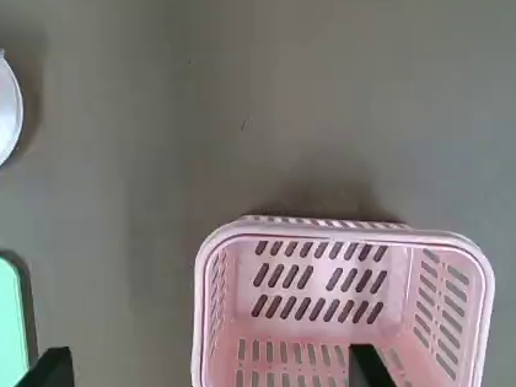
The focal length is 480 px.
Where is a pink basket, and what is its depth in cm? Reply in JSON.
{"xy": [293, 290], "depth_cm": 59.8}
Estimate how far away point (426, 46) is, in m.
0.545
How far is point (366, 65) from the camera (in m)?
0.552
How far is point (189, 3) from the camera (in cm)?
54.9
